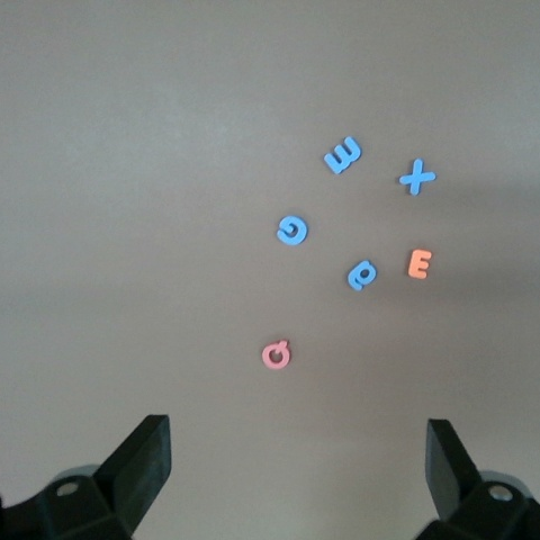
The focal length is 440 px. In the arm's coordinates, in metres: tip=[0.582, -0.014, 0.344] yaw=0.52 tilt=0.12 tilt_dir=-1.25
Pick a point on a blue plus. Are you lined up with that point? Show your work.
Blue plus: pixel (416, 177)
Going straight down, the gripper lands at: (324, 265)
Gap right in the picture ~ 0.102 m
Gap up in the picture ~ 0.098 m
Picture right, in the arm's axes = (cos(yaw), sin(yaw)) = (cos(0.52), sin(0.52)) = (0.868, 0.497)
Picture up, in the arm's axes = (-sin(yaw), cos(yaw)) = (-0.497, 0.868)
Move = gap right * picture right + gap up * picture up = 0.102 * (0.868, 0.497) + 0.098 * (-0.497, 0.868) = (0.040, 0.136) m
Target = tip + move = (0.582, -0.014) + (0.040, 0.136) = (0.622, 0.122) m
Length of the move = sqrt(0.040**2 + 0.136**2) = 0.142 m
Lined up (within 0.02 m)? 0.142 >= 0.02, so no
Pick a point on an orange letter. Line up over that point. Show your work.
Orange letter: pixel (419, 259)
Going straight down, the gripper lands at: (324, 265)
Gap right in the picture ~ 0.107 m
Gap up in the picture ~ 0.008 m
Picture right, in the arm's axes = (cos(yaw), sin(yaw)) = (cos(0.52), sin(0.52)) = (0.868, 0.497)
Picture up, in the arm's axes = (-sin(yaw), cos(yaw)) = (-0.497, 0.868)
Move = gap right * picture right + gap up * picture up = 0.107 * (0.868, 0.497) + 0.008 * (-0.497, 0.868) = (0.089, 0.060) m
Target = tip + move = (0.582, -0.014) + (0.089, 0.060) = (0.671, 0.046) m
Length of the move = sqrt(0.089**2 + 0.060**2) = 0.107 m
Lined up already (within 0.02 m)? 0.107 >= 0.02, so no
